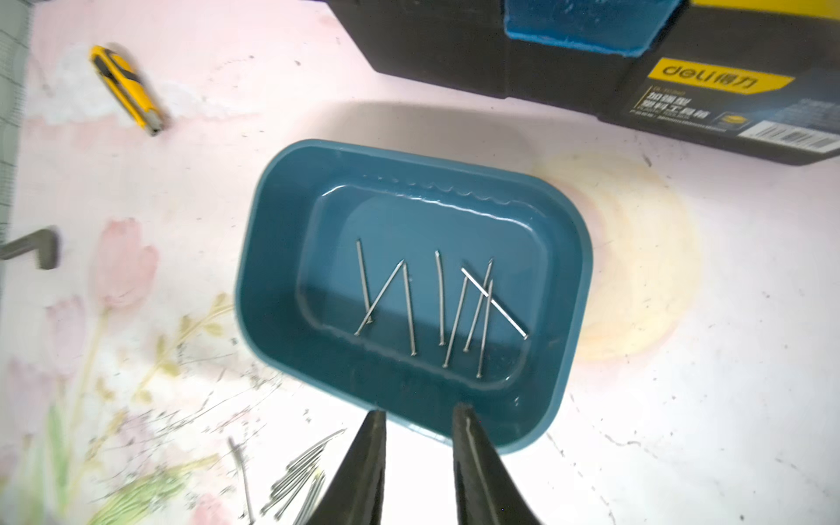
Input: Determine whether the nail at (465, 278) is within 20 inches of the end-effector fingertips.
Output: Yes
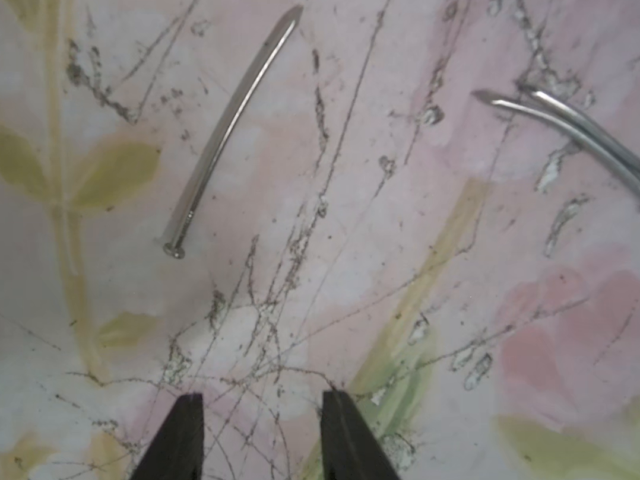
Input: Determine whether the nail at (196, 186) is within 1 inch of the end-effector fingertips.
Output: No
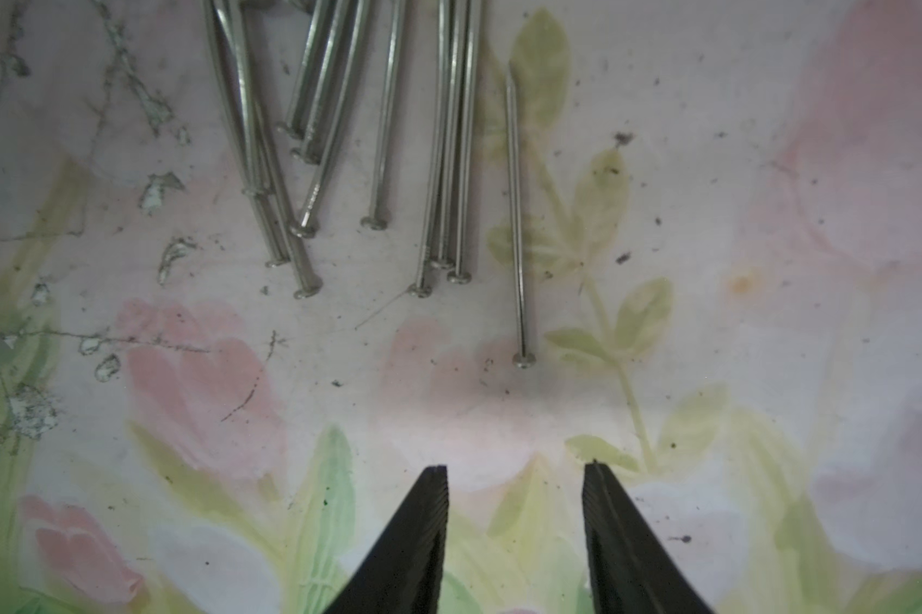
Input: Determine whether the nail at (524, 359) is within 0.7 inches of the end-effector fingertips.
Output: No
